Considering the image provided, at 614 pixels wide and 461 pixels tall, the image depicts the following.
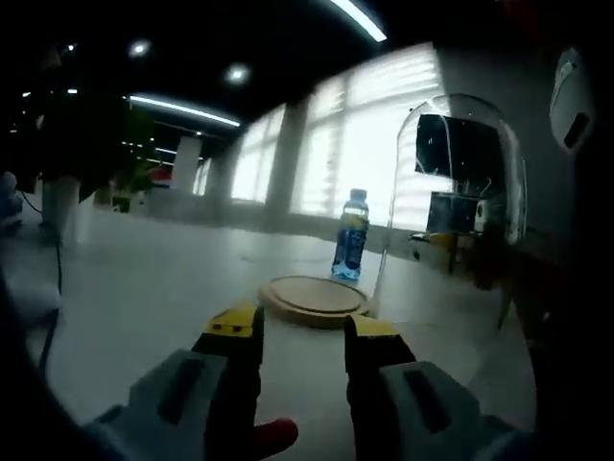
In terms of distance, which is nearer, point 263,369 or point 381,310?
point 263,369

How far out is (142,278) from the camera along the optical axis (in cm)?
24.4

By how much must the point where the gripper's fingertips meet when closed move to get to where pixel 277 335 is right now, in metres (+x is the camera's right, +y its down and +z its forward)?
(-0.037, 0.072, 0.077)

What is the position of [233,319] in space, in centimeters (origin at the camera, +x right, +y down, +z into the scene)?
(-3.6, 4.3, 8.1)

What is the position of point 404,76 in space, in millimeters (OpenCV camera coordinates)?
(849, -1392, 1375)

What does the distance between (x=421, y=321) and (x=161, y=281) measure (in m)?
0.429

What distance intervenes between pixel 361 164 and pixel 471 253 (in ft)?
5.182

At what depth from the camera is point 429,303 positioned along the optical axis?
34.4 centimetres

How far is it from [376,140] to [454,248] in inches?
61.83

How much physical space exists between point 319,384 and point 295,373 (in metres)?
0.025

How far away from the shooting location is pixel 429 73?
1.182 meters

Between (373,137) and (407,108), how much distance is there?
16.72 inches

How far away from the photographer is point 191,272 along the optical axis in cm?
35.1

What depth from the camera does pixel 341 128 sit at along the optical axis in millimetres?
1946

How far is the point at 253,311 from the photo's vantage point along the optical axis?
91 mm

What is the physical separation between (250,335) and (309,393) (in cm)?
9.7

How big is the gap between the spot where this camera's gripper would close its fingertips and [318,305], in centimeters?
14.5

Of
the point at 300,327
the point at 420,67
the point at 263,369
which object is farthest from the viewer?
the point at 420,67

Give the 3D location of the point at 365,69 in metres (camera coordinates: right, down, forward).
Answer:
(0.576, -1.737, 1.722)

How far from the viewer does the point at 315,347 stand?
189 mm

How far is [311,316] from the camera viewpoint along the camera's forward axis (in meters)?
0.229

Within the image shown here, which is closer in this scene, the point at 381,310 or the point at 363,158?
the point at 381,310

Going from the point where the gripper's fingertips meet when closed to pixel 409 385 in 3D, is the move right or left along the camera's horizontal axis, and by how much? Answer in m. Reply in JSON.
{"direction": "right", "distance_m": 0.038}

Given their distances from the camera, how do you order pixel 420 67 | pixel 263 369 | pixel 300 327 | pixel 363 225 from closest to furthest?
1. pixel 263 369
2. pixel 300 327
3. pixel 363 225
4. pixel 420 67

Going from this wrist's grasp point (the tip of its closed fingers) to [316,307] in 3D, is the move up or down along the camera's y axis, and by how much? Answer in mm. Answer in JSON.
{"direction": "down", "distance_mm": 56}

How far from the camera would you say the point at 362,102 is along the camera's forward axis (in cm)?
175.3
